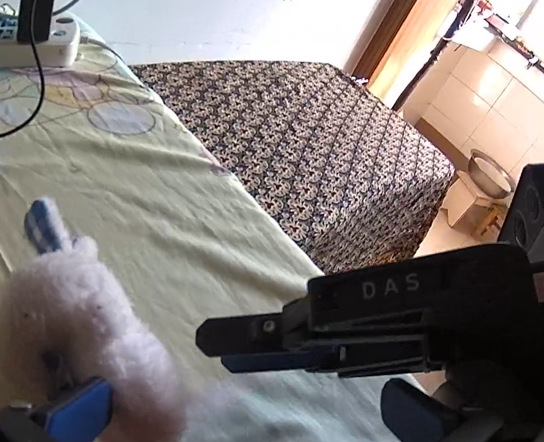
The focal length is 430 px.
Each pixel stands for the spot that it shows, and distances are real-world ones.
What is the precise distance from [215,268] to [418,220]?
2.685ft

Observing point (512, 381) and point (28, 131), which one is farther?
point (28, 131)

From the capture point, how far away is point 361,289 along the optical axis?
140 mm

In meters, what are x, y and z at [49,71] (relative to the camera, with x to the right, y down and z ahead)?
(-0.238, -0.171, 0.401)

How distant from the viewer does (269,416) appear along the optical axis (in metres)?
0.24

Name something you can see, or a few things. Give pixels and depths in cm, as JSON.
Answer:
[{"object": "white power strip", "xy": [10, 43], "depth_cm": 36.9}, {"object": "bed", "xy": [137, 218], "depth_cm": 30.8}]

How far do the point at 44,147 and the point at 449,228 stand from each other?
2.14 meters

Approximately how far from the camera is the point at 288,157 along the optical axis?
2.295 feet

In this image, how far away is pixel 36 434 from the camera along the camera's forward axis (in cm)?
7.1

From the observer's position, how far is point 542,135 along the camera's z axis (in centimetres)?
194.0

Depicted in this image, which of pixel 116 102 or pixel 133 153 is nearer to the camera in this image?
pixel 133 153

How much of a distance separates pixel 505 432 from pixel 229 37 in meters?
0.90

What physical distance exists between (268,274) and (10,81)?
337 millimetres

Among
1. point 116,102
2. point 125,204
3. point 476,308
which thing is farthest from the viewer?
point 116,102

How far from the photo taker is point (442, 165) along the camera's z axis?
3.203ft

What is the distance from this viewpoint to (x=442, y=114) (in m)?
2.37

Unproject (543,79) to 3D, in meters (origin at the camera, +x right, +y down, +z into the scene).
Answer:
(1.407, -0.786, 1.811)

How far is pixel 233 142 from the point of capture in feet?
2.17
